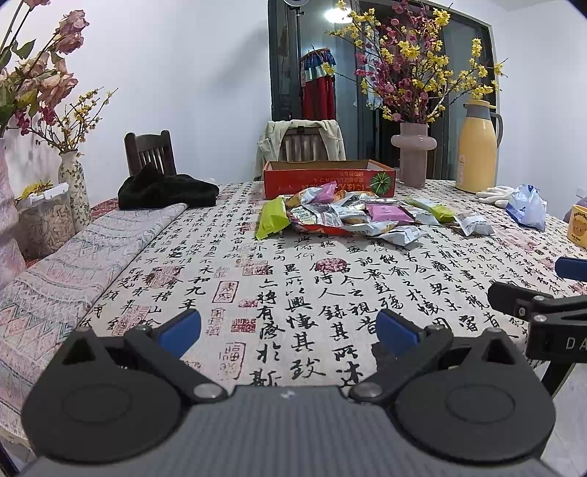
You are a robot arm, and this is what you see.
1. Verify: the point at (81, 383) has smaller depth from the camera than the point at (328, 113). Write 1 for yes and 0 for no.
1
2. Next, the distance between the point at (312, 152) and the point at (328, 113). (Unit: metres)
0.29 metres
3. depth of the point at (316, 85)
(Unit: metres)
1.45 metres
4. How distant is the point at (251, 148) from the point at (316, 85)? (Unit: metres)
0.74 metres
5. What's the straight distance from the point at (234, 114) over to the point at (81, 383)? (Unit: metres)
2.11 metres
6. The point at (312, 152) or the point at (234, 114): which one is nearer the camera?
the point at (312, 152)
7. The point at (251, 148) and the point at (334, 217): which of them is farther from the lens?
the point at (251, 148)
